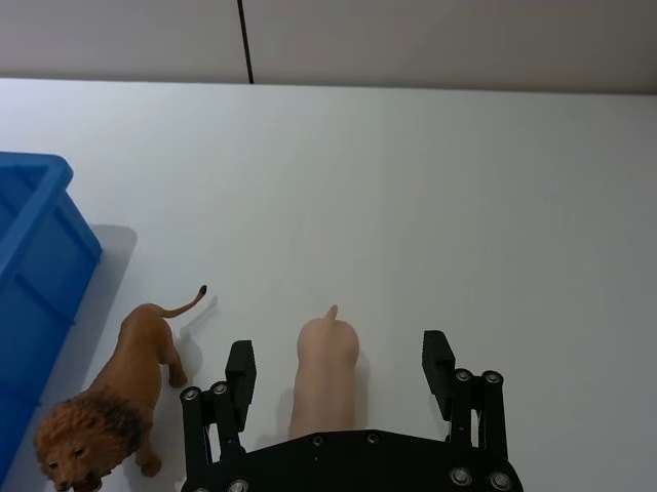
lens-to-box near (x=32, y=257) distance	0.20 m
depth reading for the pale pink pig doll near (x=325, y=370)	0.19 m
camera-to-point at (x=395, y=188) distance	0.32 m
the white table near (x=492, y=205) compared to the point at (x=38, y=319), nearer	the point at (x=38, y=319)
the point at (x=567, y=245) depth from viewpoint	0.28 m
depth to the point at (x=534, y=453)	0.20 m
larger camera distance the point at (x=372, y=465) or the point at (x=326, y=195)	the point at (x=326, y=195)
